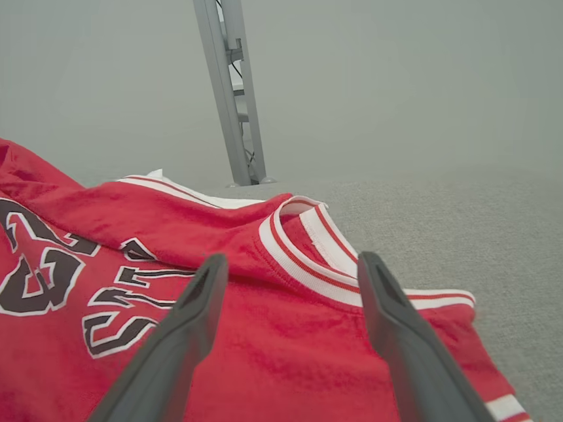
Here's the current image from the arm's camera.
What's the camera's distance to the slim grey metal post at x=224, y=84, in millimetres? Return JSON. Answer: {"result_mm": 595}
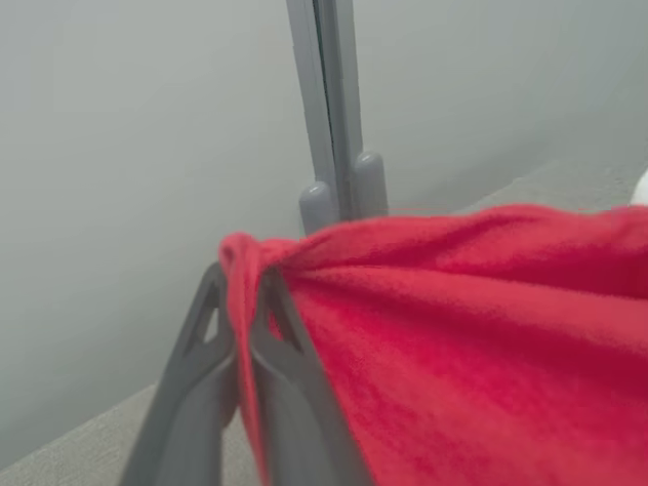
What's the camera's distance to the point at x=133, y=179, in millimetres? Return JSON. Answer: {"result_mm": 416}
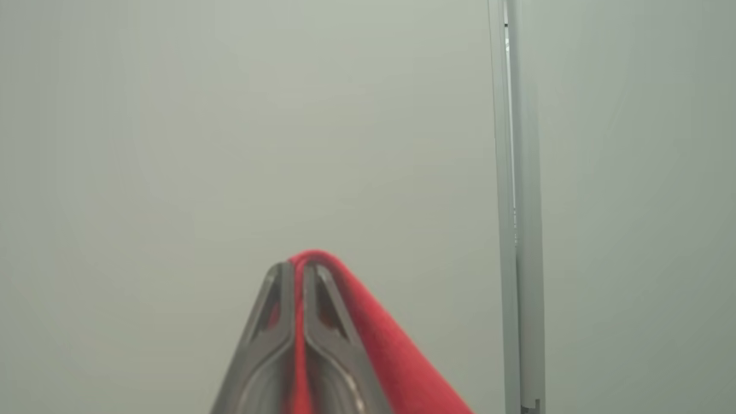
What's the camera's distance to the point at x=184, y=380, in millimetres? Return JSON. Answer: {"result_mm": 567}
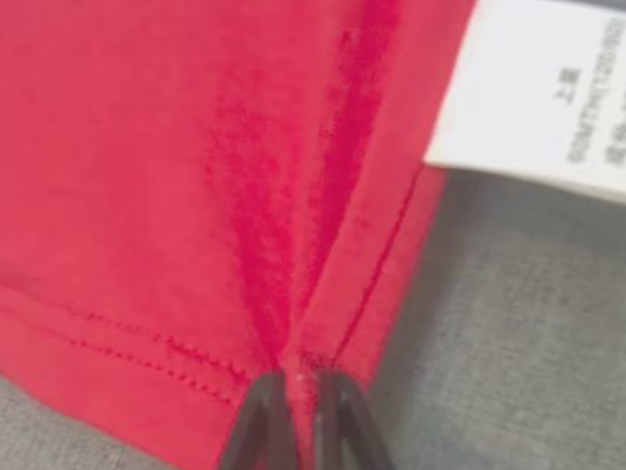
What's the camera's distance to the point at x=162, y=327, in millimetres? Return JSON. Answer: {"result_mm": 141}
